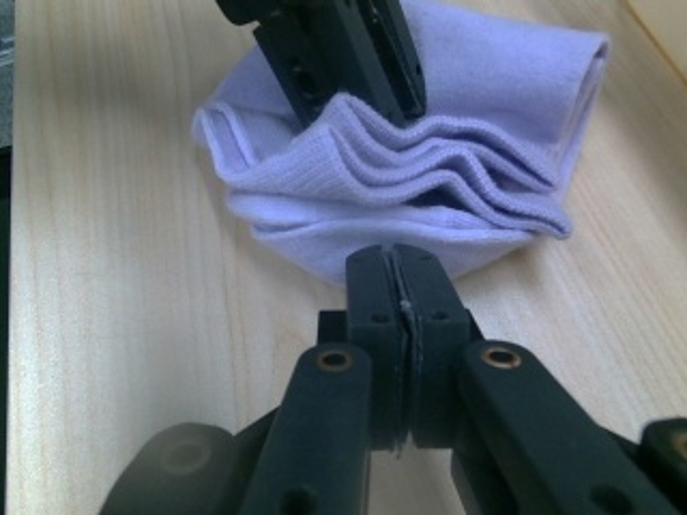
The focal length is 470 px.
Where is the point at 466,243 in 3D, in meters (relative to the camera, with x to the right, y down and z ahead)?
(0.025, -0.003, 0.094)

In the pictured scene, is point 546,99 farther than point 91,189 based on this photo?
No

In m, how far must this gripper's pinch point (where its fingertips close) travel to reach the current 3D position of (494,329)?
0.03

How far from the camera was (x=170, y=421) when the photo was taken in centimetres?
11.3

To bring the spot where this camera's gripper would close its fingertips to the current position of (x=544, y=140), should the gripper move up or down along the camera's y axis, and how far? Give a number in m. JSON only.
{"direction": "up", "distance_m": 0.034}

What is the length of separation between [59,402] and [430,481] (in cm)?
9.3

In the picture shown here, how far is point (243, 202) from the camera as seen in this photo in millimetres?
102

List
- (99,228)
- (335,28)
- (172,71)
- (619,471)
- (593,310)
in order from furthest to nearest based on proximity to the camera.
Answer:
(172,71), (99,228), (593,310), (335,28), (619,471)

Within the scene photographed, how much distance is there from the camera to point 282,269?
0.13 meters

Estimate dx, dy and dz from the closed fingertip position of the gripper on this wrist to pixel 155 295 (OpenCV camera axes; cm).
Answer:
(-6.1, 0.4, 1.5)

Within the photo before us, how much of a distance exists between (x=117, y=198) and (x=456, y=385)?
11.9cm

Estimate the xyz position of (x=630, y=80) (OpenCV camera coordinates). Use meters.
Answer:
(0.090, -0.055, 0.144)

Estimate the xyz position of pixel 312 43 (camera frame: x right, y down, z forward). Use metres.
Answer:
(-0.006, -0.042, 0.092)

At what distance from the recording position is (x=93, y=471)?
110 millimetres

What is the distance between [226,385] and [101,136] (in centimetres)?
9.5

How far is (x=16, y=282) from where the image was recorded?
13.3cm

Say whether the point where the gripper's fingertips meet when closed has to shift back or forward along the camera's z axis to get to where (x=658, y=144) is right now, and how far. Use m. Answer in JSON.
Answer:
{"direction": "forward", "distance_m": 0.021}

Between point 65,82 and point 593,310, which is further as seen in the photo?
point 65,82

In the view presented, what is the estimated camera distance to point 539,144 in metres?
0.11

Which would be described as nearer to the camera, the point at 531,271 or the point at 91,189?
the point at 531,271

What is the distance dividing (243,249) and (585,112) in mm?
94

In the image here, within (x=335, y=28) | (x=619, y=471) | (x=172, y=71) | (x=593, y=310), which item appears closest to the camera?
(x=619, y=471)

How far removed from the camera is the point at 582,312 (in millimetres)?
115

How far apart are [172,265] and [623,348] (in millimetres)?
118

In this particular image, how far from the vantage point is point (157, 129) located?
152 mm

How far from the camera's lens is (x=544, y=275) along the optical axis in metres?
0.12

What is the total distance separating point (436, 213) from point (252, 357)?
5.9 centimetres
